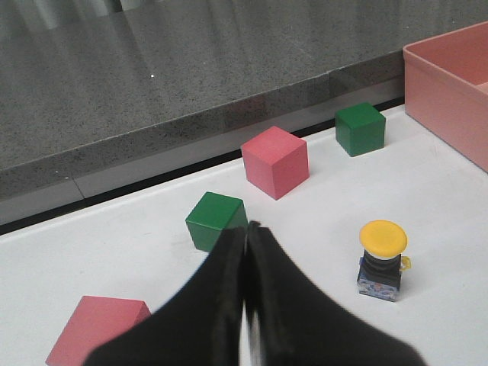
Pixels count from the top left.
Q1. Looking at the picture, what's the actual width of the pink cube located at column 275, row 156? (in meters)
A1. 0.094 m.

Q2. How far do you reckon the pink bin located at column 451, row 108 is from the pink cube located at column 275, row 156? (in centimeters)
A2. 22.9 cm.

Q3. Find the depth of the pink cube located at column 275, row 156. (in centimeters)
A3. 45.4 cm.

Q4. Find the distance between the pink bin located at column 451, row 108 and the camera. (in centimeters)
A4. 47.0 cm.

